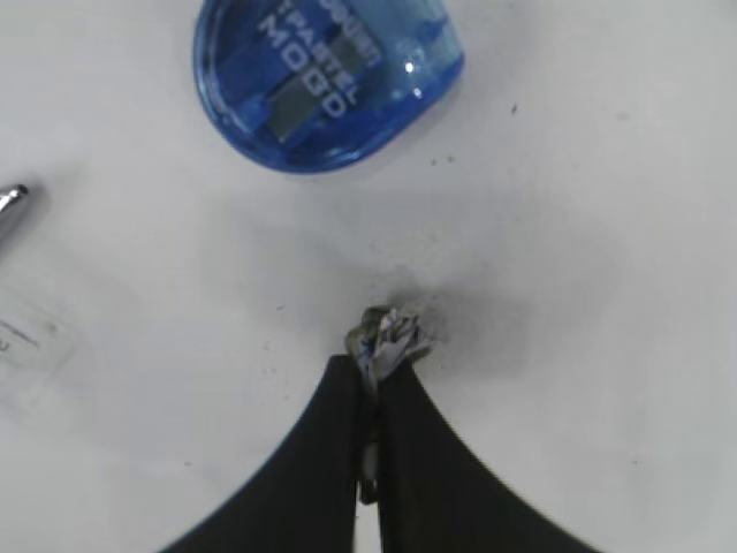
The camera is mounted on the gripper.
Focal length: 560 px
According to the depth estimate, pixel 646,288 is 122 mm from the camera.
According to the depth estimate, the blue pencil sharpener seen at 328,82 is 87 mm from the camera.
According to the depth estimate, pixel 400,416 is 91 mm from the camera.
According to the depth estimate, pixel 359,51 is 86 mm from the camera.
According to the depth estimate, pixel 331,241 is 116 mm from the camera.
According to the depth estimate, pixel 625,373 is 129 mm from the camera.
